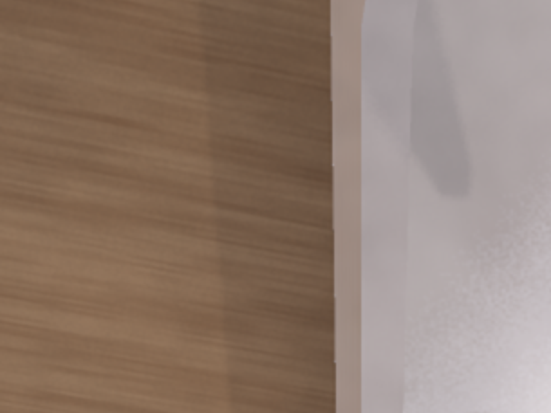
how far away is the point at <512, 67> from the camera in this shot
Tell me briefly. Depth: 121 millimeters.
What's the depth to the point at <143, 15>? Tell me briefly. It's about 119 millimeters away.
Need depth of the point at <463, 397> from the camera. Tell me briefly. Its depth is about 144 millimeters.
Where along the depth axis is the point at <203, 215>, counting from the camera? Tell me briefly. About 131 millimeters from the camera.
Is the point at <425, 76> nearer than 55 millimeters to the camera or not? nope
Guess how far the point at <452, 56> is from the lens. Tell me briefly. Estimated at 120 millimeters.
